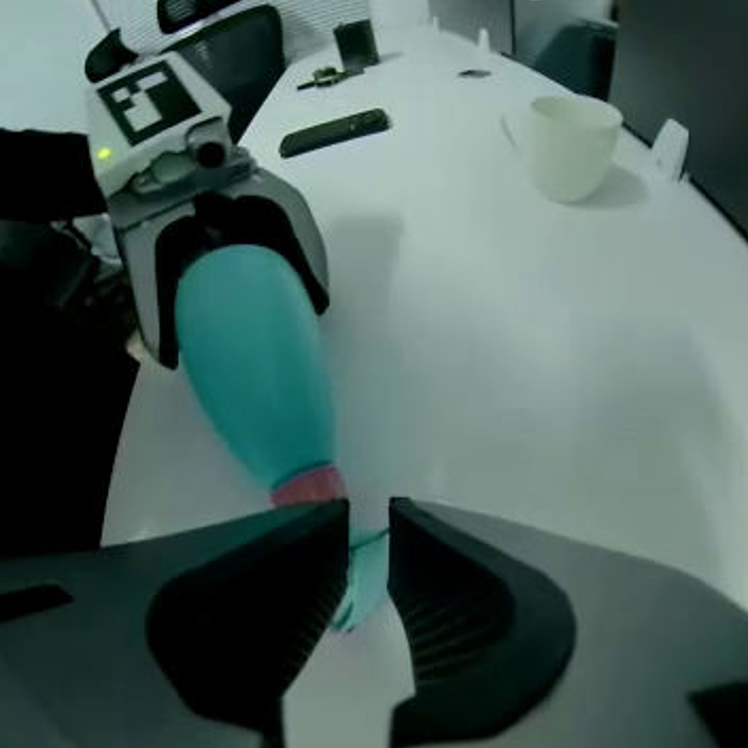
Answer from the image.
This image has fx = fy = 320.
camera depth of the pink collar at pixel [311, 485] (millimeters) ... 150
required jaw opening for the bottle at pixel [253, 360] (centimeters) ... 8
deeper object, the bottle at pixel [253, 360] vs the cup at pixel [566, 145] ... cup
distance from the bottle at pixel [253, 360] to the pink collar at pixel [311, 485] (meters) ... 0.07
